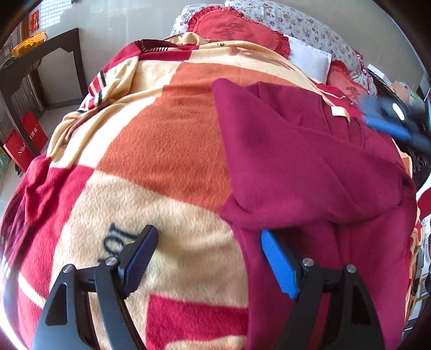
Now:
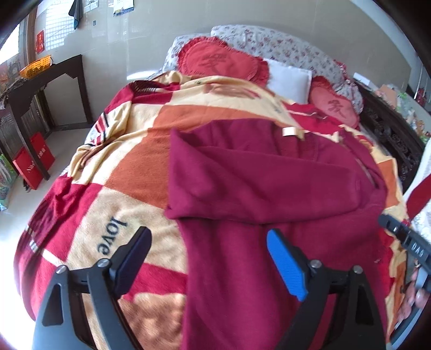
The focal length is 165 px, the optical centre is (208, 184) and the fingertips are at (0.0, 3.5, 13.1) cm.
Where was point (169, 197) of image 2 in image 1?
[206, 186]
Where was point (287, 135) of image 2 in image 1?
[336, 115]
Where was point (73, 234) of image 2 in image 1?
[52, 255]
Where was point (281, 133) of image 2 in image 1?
[330, 112]
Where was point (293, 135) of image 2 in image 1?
[344, 116]
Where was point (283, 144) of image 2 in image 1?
[333, 125]
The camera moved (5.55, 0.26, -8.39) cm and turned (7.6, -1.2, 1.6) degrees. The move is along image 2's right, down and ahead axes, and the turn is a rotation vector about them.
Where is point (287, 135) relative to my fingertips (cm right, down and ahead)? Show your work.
Match in image 1: (336, 115)
Lens distortion: too large to triangulate
Estimated depth: about 28.2 cm
Right of the camera: about 15.2 cm
Down from the camera: about -9.3 cm
From the fingertips = (right, down, depth) - fingertips = (15.2, -9.3, 28.2) - (0.0, 3.5, 13.1) = (15.2, -12.8, 15.1) cm
Would closing now pinch that exact spot? no
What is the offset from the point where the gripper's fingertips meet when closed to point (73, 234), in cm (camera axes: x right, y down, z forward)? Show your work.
Match in image 1: (52, 255)
Lens distortion: too large to triangulate
Estimated depth: about 15.3 cm
Right of the camera: about -17.3 cm
Down from the camera: about 6.6 cm
From the fingertips = (right, down, depth) - fingertips = (-17.3, 6.6, 15.3) - (0.0, 3.5, 13.1) = (-17.3, 3.1, 2.2) cm
Would closing now pinch that exact spot? no
